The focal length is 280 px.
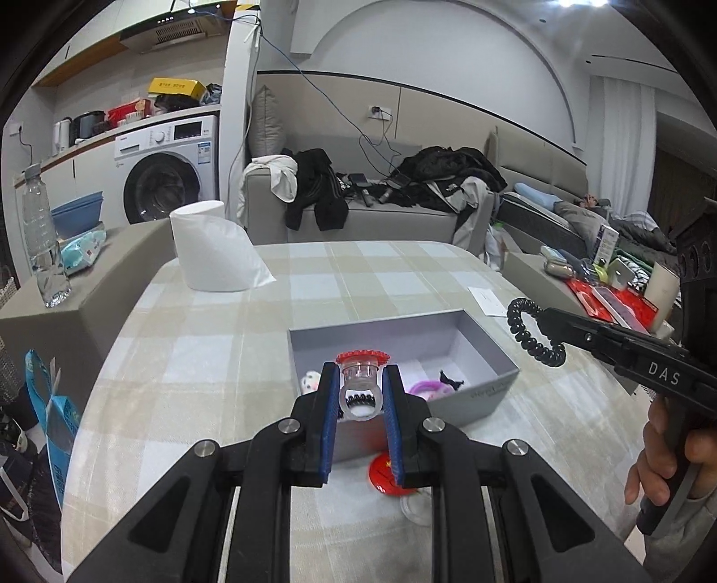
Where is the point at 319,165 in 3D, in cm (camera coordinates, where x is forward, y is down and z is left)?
(128.2, -71.8, 19.9)

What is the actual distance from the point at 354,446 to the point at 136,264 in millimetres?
501

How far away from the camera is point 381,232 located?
1278mm

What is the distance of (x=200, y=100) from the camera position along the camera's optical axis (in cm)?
93.7

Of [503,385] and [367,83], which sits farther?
[367,83]

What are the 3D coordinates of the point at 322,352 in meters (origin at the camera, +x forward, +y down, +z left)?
(0.244, 0.042, 0.032)

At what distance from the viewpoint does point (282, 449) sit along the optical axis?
0.069m

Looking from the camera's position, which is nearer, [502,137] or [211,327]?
[211,327]

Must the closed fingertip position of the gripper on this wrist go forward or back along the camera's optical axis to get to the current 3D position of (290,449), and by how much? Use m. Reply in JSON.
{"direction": "back", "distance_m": 0.058}

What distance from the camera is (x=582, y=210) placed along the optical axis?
4.428 ft

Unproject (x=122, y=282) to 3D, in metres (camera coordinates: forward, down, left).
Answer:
(0.341, -0.040, 0.401)

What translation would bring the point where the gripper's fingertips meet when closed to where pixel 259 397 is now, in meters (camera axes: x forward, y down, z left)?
(0.101, 0.049, 0.090)

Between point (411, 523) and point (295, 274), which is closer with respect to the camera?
point (411, 523)

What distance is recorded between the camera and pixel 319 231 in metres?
1.203

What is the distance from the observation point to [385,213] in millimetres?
1240

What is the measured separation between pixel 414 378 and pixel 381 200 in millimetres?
1209

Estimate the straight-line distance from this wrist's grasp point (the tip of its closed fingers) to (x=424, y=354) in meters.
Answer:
0.175

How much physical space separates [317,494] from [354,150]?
177.3cm

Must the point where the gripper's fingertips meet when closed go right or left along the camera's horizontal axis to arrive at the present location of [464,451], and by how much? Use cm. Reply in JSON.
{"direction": "right", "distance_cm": 3.0}

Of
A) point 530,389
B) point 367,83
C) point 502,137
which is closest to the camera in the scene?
point 530,389

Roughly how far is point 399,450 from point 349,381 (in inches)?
1.99

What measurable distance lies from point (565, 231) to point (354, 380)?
1.907 m

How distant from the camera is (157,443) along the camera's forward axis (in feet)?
0.547

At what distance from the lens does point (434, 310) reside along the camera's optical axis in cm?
38.6

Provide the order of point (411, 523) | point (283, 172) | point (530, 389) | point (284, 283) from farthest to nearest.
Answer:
point (283, 172) > point (284, 283) > point (530, 389) > point (411, 523)

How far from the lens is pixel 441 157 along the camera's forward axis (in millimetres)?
1368

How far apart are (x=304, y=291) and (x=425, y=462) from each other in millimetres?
347
